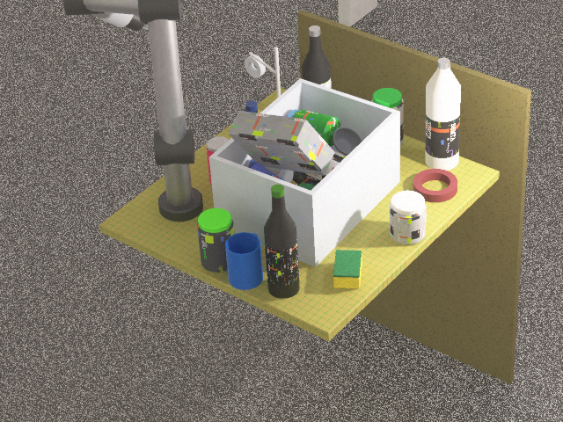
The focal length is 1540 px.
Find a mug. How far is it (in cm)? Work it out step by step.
Position in the image: (244, 260)
Opposite edges: (242, 232), (246, 289)
Span in the image = sqrt((246 - 242)^2 + (289 - 232)^2) = 57 px
Actual span ≈ 13.7 cm
Distance = focal length * actual span / span in the image = 1540 * 13.7 / 57 = 370.1 cm
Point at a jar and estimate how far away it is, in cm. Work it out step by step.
Position in the image: (214, 238)
Opposite edges: (214, 208), (219, 272)
Span in the image = sqrt((219 - 214)^2 + (272 - 208)^2) = 64 px
Actual span ≈ 15.7 cm
Distance = focal length * actual span / span in the image = 1540 * 15.7 / 64 = 377.8 cm
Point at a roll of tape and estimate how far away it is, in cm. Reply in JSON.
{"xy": [252, 69], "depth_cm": 414.9}
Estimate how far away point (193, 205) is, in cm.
390.9
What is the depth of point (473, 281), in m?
4.470
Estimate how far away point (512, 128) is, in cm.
406.2
